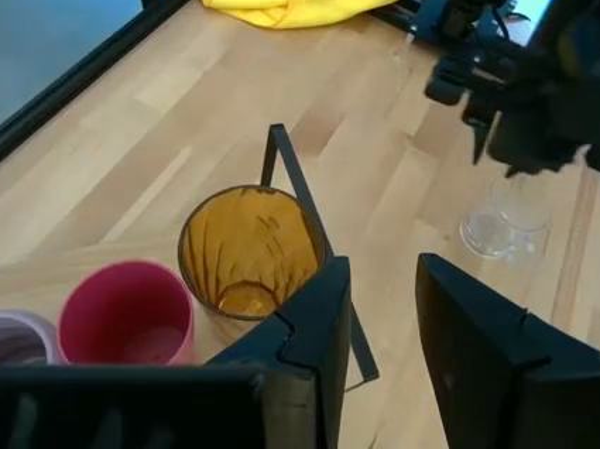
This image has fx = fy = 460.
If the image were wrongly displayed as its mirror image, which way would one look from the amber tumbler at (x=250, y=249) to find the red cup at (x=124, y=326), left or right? right
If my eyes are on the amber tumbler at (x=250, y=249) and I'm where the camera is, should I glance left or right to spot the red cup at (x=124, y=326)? left
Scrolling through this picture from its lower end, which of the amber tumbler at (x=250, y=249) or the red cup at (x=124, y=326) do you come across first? the red cup
